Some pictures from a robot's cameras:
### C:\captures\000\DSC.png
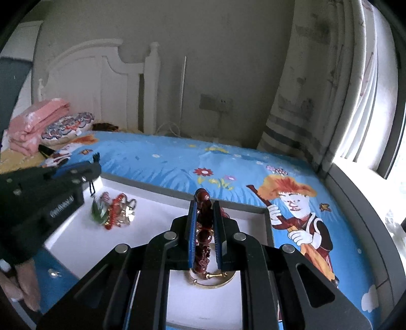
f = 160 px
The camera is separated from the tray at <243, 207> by 219 mm.
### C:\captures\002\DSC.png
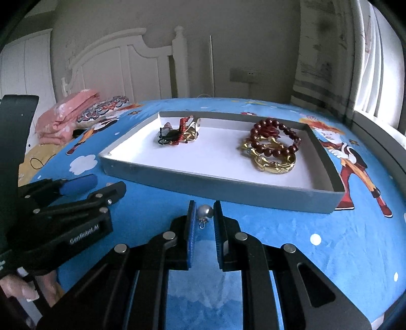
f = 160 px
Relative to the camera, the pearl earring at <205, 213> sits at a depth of 112 mm.
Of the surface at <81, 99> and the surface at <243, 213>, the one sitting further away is the surface at <81, 99>.
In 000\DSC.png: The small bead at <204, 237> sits 113 mm from the camera.
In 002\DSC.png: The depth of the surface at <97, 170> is 208 mm.
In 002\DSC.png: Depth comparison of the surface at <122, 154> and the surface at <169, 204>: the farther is the surface at <122, 154>.
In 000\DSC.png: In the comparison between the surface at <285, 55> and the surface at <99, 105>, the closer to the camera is the surface at <285, 55>.
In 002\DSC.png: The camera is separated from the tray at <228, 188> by 137 mm.
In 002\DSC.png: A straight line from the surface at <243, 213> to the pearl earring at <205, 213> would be 47 mm long.
